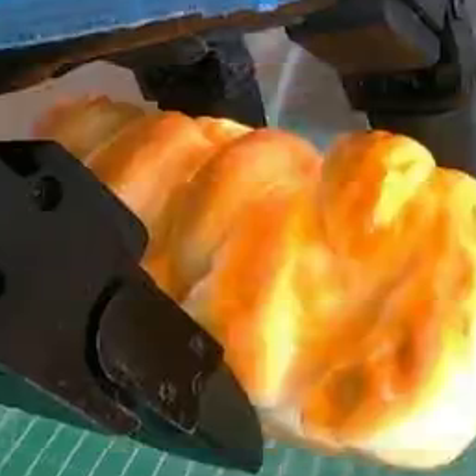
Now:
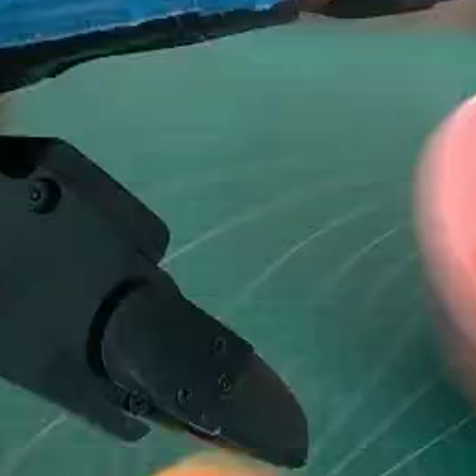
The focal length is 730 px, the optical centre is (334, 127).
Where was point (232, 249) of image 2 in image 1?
out of view
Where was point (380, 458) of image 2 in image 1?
out of view
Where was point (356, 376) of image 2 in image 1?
out of view
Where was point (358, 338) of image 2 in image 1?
out of view
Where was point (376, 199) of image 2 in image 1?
out of view
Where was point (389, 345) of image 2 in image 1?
out of view
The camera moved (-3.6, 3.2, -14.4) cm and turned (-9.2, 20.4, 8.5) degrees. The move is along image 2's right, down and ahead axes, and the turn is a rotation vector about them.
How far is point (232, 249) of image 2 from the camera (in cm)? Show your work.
Same point in image 1: out of view, so can't triangulate
Depth by eye ≈ 35.4 cm
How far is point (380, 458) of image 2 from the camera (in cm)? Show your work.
Same point in image 1: out of view, so can't triangulate
Depth by eye ≈ 28.5 cm
